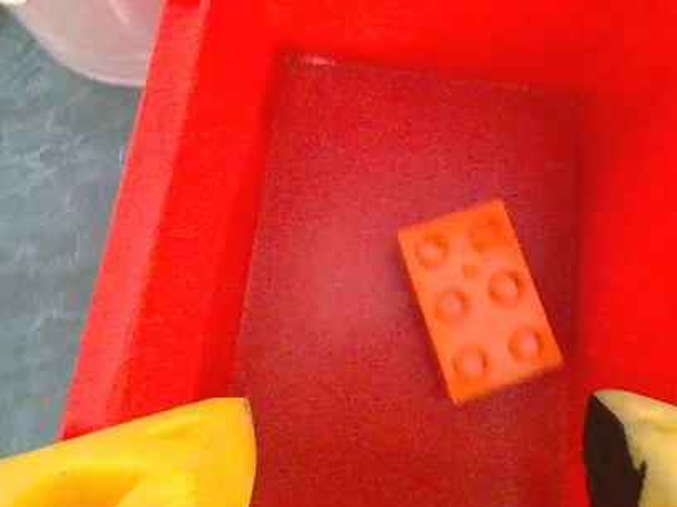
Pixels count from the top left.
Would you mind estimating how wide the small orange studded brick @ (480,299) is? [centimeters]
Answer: 3.2 centimeters
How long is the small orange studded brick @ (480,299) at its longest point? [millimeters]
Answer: 48 millimeters
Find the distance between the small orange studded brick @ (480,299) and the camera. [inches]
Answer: 6.9 inches
